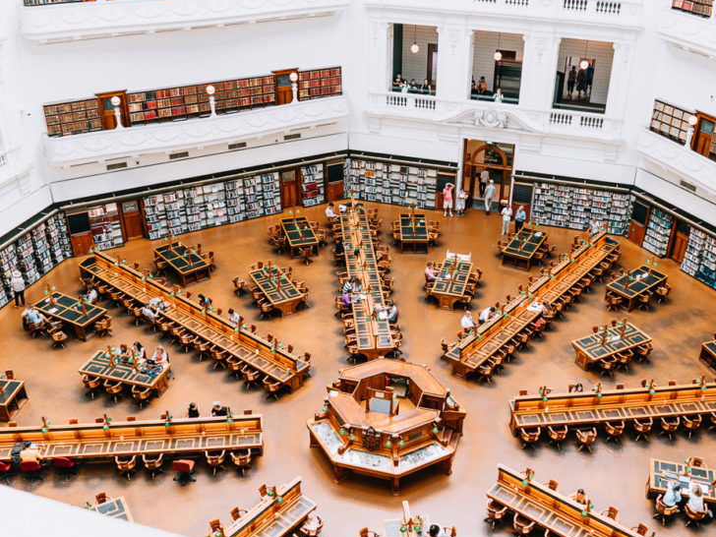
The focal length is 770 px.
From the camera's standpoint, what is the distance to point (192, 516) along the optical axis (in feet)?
53.5

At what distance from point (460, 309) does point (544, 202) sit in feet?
22.7

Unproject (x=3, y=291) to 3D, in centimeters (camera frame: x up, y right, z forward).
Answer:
(-68, -1035, 2325)

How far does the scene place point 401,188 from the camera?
29068 millimetres

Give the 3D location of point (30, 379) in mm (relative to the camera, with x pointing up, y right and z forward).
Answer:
(-2862, -8417, 20424)

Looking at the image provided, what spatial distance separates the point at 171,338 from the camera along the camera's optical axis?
21.9 meters

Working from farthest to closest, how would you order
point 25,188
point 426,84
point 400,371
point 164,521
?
point 426,84 → point 25,188 → point 400,371 → point 164,521

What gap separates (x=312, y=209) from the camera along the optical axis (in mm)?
29092

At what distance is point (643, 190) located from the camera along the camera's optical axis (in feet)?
85.2

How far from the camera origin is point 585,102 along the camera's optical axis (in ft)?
93.7

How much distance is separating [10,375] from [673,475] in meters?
15.7

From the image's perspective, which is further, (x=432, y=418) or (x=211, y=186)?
(x=211, y=186)

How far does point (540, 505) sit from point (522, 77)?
1558cm

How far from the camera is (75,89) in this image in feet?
78.9

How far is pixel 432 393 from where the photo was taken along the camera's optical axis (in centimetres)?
1793

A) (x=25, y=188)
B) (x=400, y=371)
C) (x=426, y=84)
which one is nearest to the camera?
(x=400, y=371)

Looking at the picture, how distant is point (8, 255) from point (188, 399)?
308 inches

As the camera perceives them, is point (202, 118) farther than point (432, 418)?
Yes

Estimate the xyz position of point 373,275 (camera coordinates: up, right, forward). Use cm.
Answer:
(-23, 47, 2352)

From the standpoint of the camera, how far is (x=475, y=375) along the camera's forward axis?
66.4 feet

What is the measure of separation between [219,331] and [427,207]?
11.0 m

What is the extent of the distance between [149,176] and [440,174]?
10.2m

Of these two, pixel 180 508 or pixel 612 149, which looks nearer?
pixel 180 508
